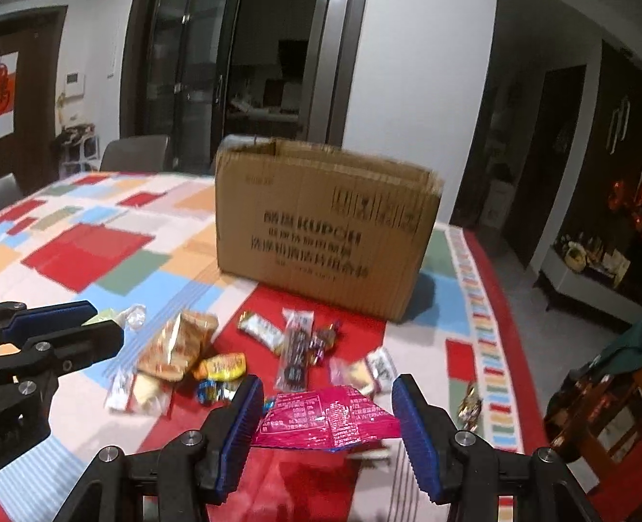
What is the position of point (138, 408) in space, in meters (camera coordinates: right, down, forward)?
(-0.149, 0.112, 0.185)

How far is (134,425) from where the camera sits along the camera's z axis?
171mm

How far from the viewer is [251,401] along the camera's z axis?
9.5cm

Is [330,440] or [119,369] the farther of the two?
[119,369]

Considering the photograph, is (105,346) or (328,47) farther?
(328,47)

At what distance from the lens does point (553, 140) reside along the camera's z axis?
2.058 metres

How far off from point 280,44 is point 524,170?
324.7 centimetres

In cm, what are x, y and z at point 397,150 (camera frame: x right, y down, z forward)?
(35.2, -52.5, 130.5)

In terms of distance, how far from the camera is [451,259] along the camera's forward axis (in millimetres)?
486

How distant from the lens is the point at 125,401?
183mm

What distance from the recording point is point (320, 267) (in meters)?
0.310

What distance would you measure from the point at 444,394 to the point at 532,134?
3586 millimetres

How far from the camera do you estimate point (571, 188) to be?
1692 millimetres

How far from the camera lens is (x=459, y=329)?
32.1cm

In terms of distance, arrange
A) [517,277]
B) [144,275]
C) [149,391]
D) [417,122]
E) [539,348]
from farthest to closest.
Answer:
[517,277] > [539,348] > [417,122] > [144,275] > [149,391]

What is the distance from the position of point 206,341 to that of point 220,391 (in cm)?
5.3

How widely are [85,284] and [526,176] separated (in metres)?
3.577

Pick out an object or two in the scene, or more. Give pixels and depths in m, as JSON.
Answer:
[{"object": "open box", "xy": [324, 238], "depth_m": 0.292}, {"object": "pink packet", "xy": [324, 422], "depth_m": 0.100}]
